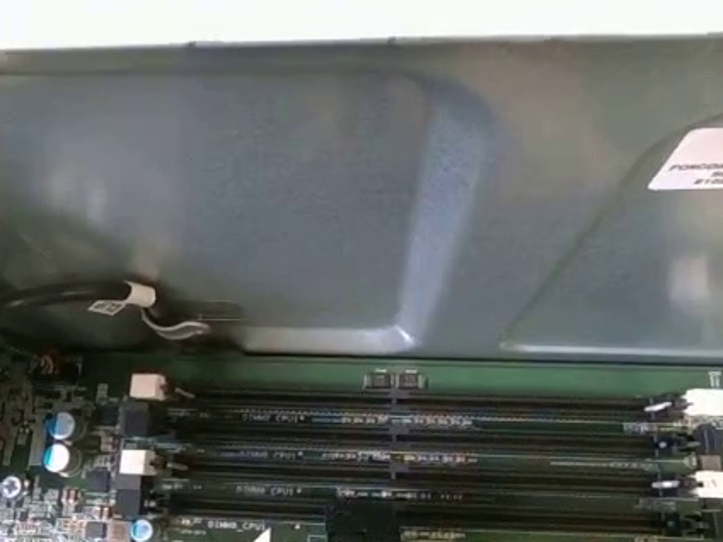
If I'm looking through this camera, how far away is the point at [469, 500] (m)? 0.182 m
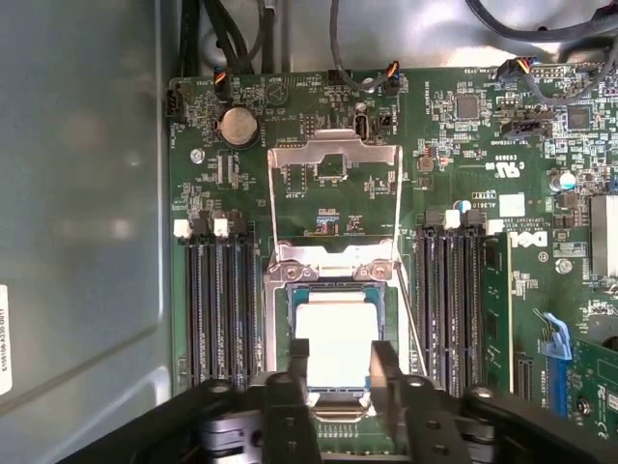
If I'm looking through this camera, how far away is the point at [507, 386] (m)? 0.175 m
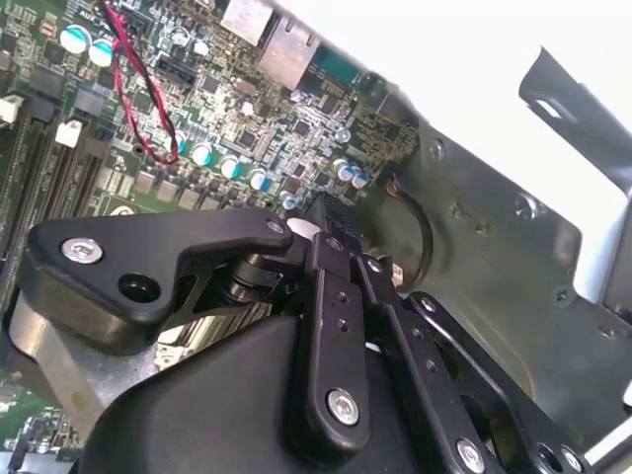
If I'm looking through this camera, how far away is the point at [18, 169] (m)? 0.161 m
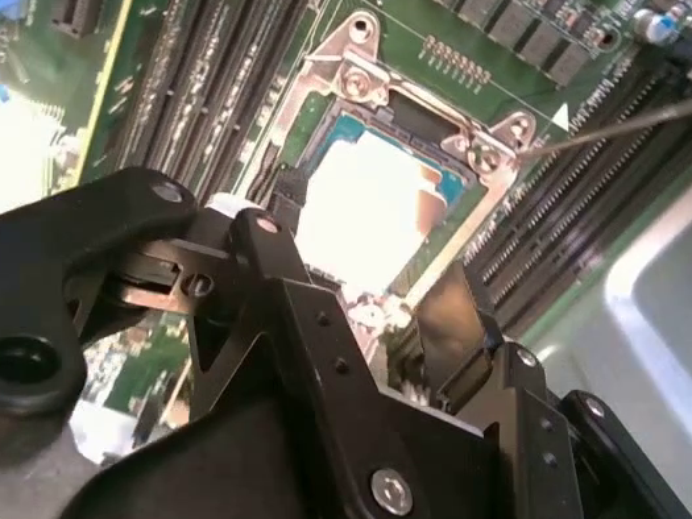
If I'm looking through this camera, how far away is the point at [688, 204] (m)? 0.170 m
